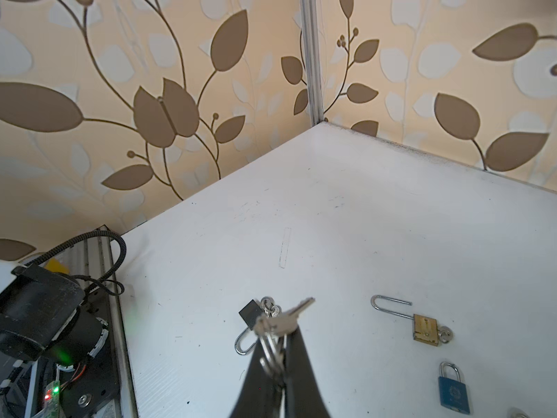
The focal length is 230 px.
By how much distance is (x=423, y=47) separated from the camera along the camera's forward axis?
0.495m

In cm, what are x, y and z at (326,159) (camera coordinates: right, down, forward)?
(13.0, -12.6, 63.3)

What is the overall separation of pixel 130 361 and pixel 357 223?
42.6 cm

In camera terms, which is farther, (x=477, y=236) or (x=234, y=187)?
(x=234, y=187)

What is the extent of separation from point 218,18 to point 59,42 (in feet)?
1.064

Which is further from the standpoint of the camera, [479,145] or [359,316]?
[479,145]

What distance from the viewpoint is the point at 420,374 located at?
0.895 ft

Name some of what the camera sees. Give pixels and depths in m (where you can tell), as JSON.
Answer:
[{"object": "silver key", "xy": [286, 314]}, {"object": "brass padlock", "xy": [424, 327], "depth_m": 0.295}, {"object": "black padlock", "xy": [250, 313], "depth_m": 0.355}]

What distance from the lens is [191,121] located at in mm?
622

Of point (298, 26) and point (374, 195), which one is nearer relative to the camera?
point (374, 195)

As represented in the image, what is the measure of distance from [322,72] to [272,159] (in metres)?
0.322

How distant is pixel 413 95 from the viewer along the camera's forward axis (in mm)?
557

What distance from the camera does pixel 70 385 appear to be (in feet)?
1.073

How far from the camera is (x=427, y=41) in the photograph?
1.589 feet

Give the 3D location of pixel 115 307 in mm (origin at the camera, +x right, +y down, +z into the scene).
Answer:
(-289, 163, 421)

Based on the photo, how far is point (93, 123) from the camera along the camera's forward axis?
1.661 feet

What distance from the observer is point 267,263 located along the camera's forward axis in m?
0.427

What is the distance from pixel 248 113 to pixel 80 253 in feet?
1.785
